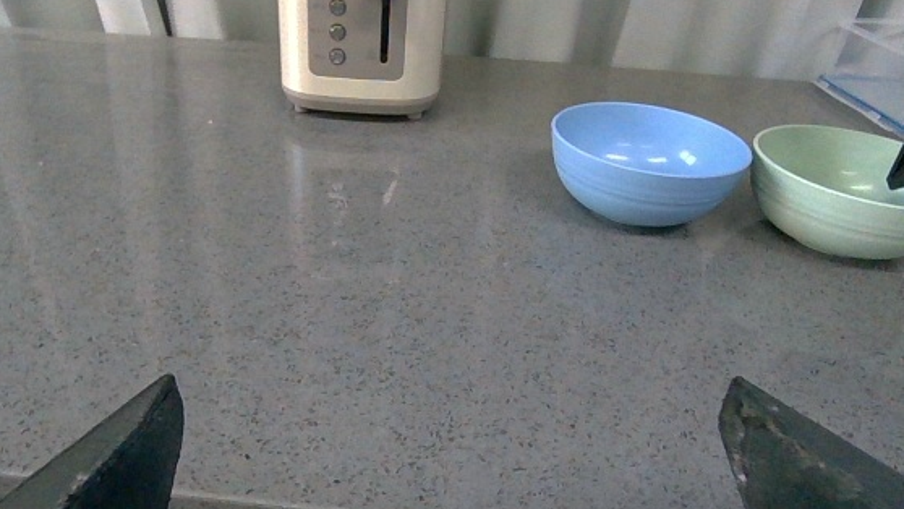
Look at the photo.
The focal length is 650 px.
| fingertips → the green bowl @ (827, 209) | 40 cm |
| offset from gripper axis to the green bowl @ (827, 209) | right: 26 cm; down: 10 cm |
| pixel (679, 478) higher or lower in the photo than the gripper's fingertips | lower |
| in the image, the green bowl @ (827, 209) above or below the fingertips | above |
